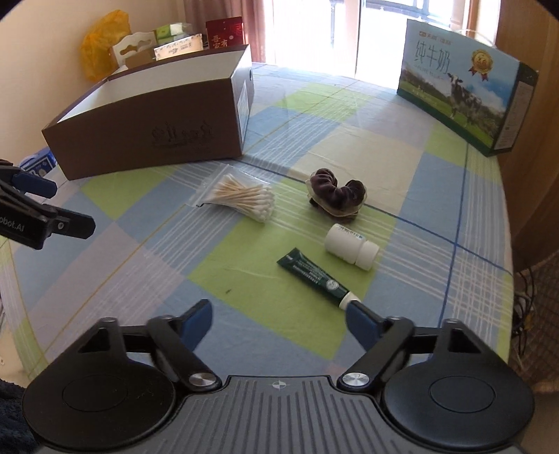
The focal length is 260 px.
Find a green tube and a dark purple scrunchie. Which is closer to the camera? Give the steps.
Green tube: pixel (316, 278), depth ≈ 21.7 cm
Dark purple scrunchie: pixel (337, 194), depth ≈ 24.7 cm
Comparison: 21.7 < 24.7
Closer to the camera: green tube
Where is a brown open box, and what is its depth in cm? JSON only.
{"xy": [150, 129], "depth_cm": 30.3}
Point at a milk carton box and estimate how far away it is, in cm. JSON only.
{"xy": [461, 101], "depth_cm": 34.6}
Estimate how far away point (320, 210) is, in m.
0.283
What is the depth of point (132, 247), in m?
0.259
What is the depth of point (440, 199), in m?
0.285
